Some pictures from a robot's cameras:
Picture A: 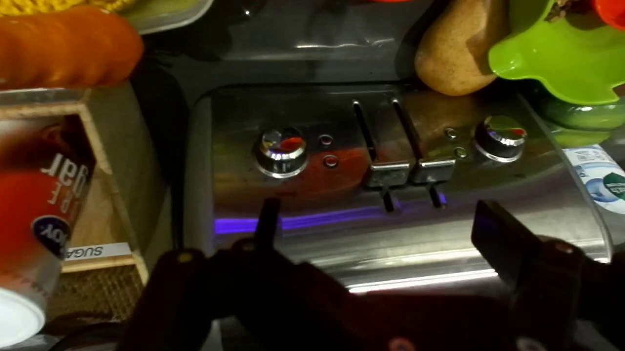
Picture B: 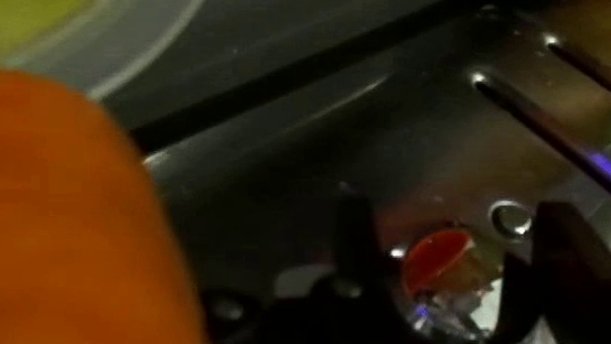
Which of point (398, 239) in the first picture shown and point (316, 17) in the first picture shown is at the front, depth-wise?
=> Point (398, 239) in the first picture shown
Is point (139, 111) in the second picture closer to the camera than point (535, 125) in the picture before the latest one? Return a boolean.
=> True
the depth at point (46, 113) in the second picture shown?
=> 0.087 m
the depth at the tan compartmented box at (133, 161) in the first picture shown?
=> 0.280 m
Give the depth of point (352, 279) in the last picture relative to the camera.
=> 0.130 m
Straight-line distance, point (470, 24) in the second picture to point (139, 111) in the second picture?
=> 0.104 m
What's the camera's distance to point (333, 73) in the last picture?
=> 0.232 m
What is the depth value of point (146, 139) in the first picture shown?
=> 0.316 m
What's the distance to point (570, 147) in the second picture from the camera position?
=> 0.205 m
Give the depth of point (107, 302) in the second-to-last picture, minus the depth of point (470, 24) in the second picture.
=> 0.046 m
